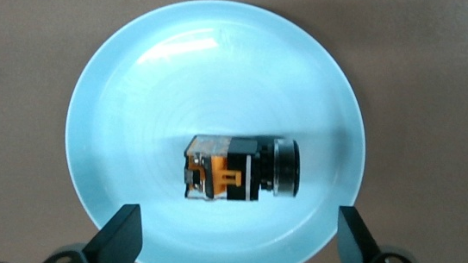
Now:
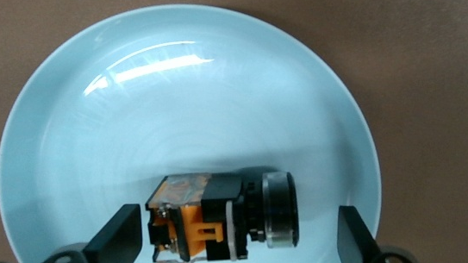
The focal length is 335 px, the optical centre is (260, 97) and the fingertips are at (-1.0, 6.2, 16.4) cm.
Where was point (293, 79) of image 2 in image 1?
[305, 68]
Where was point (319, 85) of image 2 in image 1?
[326, 76]
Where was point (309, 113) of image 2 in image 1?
[315, 97]
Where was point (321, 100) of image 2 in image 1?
[326, 88]
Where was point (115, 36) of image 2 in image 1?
[168, 19]
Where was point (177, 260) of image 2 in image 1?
[204, 197]
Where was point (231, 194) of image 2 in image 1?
[250, 151]
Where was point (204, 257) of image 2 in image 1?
[225, 197]
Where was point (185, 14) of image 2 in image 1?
[225, 8]
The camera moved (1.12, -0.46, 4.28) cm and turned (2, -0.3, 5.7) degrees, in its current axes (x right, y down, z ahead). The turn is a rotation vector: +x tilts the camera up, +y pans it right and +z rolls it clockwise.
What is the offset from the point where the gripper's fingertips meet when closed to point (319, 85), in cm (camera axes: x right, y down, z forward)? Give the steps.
Same point in image 1: (326, 76)
Lens distortion: small
With the camera's turn undone = (326, 76) rotated by (-2, 0.3, -5.7) degrees = (326, 81)
Parallax in x = 326 - 319 = 7 px, too small to triangulate
Depth by eye: about 15.7 cm
Right of the camera = (x - centre x) * depth / focal length = (319 - 260) * 15.7 / 335 = 2.8 cm
Down from the camera = (y - centre y) * depth / focal length = (85 - 97) * 15.7 / 335 = -0.6 cm
From the fingertips = (right, down, depth) - fingertips = (2.8, -0.6, 15.7) - (-1.0, 6.2, 16.4) = (3.8, -6.8, -0.7) cm
If I closed now, would that point be between the fingertips? no
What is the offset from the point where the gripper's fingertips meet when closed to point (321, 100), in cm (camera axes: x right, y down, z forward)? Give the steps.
Same point in image 1: (326, 88)
Lens distortion: small
With the camera's turn undone = (326, 88) rotated by (-2, 0.3, -5.7) degrees = (327, 93)
Parallax in y = 93 - 100 = -7 px, too small to triangulate
Depth by eye: about 15.9 cm
Right of the camera = (x - centre x) * depth / focal length = (321 - 260) * 15.9 / 335 = 2.9 cm
Down from the camera = (y - centre y) * depth / focal length = (100 - 97) * 15.9 / 335 = 0.1 cm
From the fingertips = (right, down, depth) - fingertips = (2.9, 0.1, 15.9) - (-1.0, 6.2, 16.4) = (3.9, -6.1, -0.5) cm
If I closed now, would that point be between the fingertips? no
